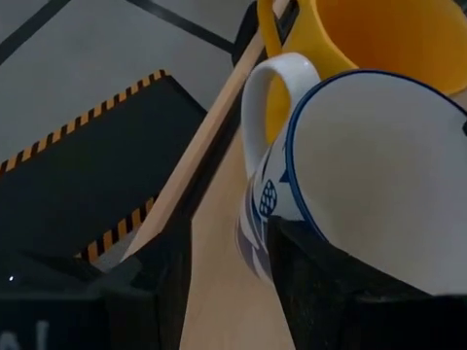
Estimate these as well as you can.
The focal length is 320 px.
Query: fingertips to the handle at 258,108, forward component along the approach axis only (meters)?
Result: The handle at 258,108: 0.061m.
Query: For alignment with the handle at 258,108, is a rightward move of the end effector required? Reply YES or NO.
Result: YES
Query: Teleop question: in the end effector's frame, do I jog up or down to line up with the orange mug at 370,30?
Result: It's up.
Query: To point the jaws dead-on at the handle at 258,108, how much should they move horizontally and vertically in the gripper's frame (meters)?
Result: It's 0.015m right and 0.035m up in the gripper's frame.
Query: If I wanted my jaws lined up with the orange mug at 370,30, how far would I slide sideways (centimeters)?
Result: Roughly 8.7cm right for the orange mug at 370,30.
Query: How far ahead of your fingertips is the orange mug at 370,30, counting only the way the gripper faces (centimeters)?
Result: Roughly 10.8cm ahead of the tips.
